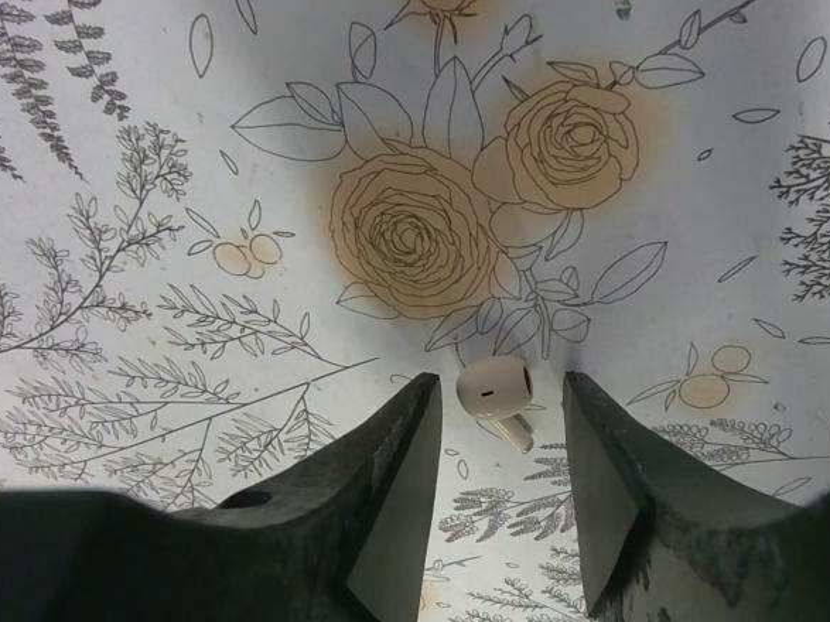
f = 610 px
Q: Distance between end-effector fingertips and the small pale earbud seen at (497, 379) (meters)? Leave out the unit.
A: 0.003
